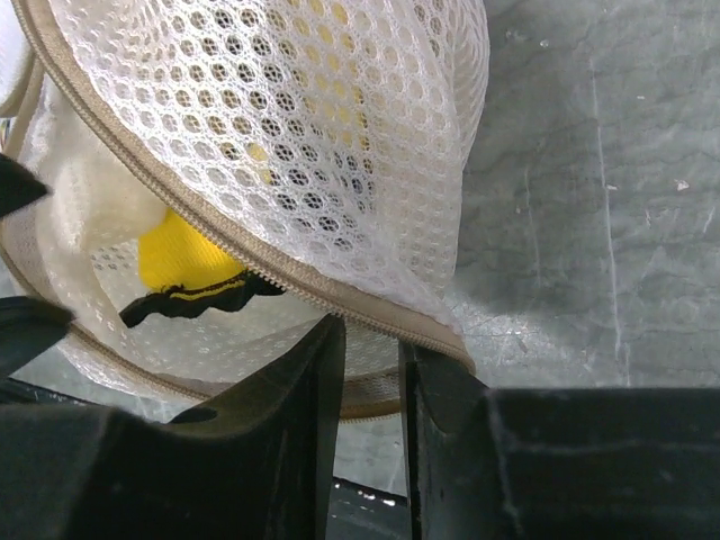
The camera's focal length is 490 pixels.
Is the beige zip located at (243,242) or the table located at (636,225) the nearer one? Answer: The beige zip.
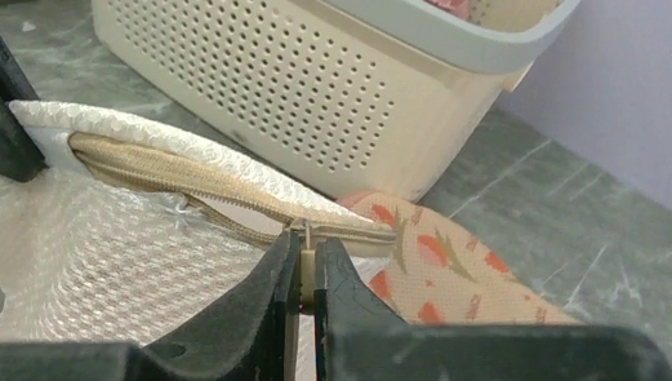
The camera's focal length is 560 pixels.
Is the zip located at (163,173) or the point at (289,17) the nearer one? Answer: The zip located at (163,173).
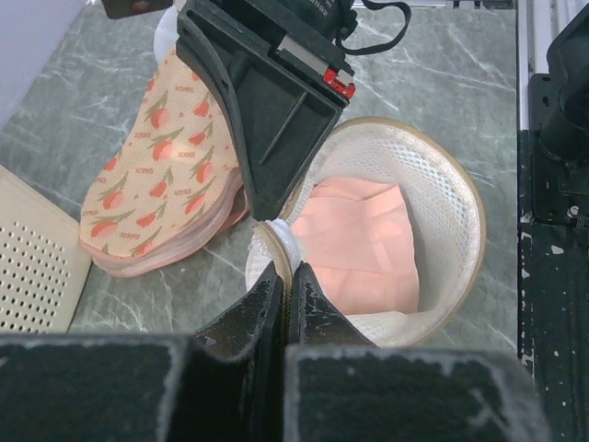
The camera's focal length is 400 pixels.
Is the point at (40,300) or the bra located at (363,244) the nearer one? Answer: The bra located at (363,244).
